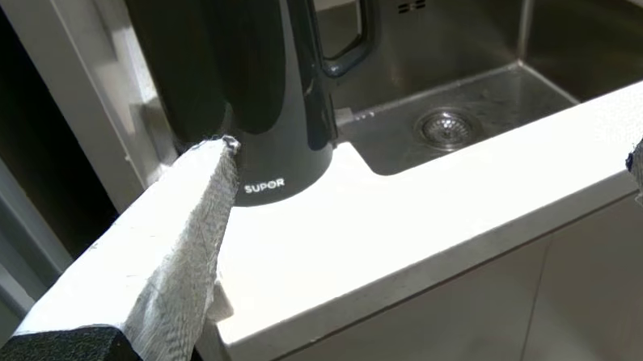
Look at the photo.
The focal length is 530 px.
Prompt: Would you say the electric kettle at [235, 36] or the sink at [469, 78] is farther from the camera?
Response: sink

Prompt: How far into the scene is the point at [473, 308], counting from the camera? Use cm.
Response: 50.5

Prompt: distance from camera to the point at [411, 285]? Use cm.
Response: 41.3

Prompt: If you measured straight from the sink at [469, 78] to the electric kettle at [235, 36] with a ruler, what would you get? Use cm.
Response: 69.1

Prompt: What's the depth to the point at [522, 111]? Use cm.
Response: 89.1

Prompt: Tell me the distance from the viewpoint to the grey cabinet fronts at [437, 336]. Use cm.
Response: 51.1

